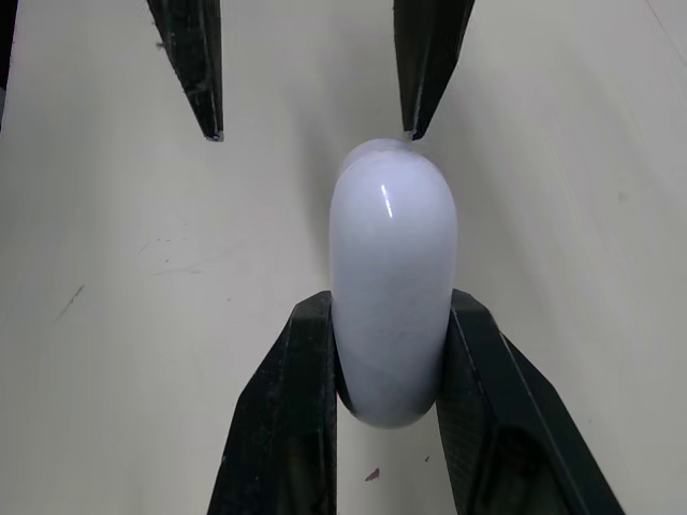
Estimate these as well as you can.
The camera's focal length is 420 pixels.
- Identify the one closer to the camera: the white earbud case at (393, 279) or the spot at (559, 314).
- Closer: the white earbud case at (393, 279)
- Now find how far the spot at (194, 306) is from the white earbud case at (393, 279).
- approx 15.1 centimetres
- So which is further, the spot at (344, 268) or the spot at (194, 306)?
- The spot at (194, 306), by depth.
